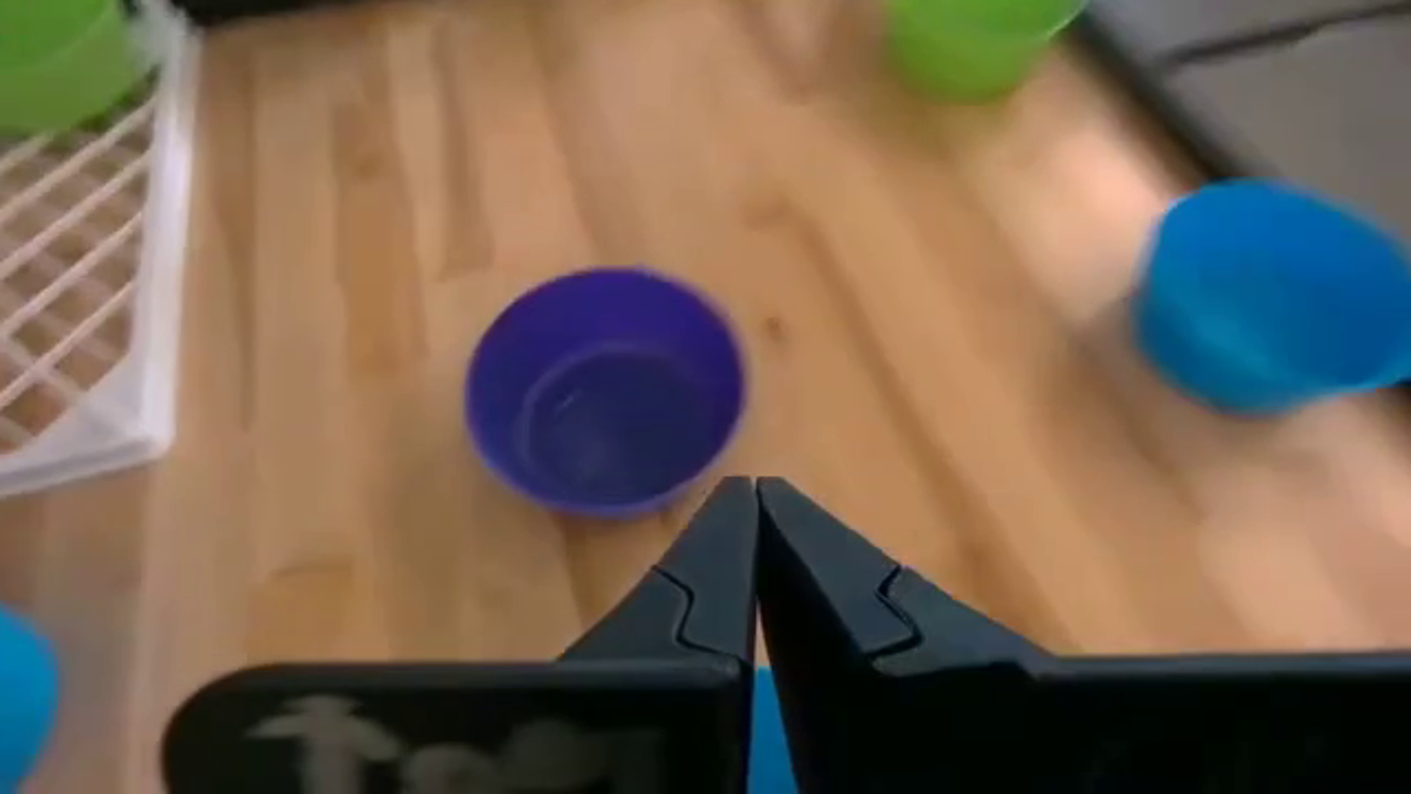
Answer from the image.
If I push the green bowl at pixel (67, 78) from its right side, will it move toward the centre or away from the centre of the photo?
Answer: Away from the centre
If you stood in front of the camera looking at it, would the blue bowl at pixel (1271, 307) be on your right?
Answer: No
